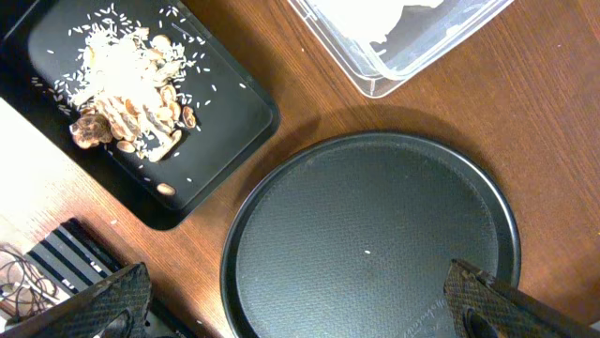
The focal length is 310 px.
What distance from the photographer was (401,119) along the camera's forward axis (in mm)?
347

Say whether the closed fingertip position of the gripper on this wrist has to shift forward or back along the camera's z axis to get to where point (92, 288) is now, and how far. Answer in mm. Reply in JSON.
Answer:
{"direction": "back", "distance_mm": 21}

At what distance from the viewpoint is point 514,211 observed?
1.240 ft

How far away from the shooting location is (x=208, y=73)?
0.324m

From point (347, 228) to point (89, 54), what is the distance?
13.48 inches

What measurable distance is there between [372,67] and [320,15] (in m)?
0.077

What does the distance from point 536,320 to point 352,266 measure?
13.15 inches

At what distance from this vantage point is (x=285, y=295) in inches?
15.18

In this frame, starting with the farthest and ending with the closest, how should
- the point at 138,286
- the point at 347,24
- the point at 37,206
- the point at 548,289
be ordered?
1. the point at 548,289
2. the point at 37,206
3. the point at 347,24
4. the point at 138,286

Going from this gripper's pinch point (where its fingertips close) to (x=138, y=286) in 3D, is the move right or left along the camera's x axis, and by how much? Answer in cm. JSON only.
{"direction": "left", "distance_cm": 4.6}

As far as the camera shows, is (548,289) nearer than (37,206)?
No

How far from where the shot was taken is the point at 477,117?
35.1cm

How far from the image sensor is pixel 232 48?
0.323 metres

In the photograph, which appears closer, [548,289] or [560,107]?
[560,107]

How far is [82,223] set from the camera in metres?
0.355

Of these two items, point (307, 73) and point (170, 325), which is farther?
point (170, 325)

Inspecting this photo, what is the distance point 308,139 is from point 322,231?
0.113 meters

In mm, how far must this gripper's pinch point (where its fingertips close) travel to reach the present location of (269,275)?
303

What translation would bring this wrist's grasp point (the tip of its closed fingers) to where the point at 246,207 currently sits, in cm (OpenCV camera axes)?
(-6.1, 0.9, 25.2)

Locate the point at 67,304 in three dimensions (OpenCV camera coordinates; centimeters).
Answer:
(-5.2, 3.0, 6.7)

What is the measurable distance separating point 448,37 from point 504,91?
0.093 m

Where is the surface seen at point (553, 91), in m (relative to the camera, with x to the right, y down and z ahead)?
(0.293, -0.090, 0.349)

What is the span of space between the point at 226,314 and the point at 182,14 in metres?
0.343

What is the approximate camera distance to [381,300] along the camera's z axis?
39.4 cm

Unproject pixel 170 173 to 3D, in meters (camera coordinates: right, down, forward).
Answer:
(-0.149, 0.004, 0.345)

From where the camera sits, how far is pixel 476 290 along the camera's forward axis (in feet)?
0.259

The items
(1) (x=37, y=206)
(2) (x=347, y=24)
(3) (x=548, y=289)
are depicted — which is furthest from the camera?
(3) (x=548, y=289)
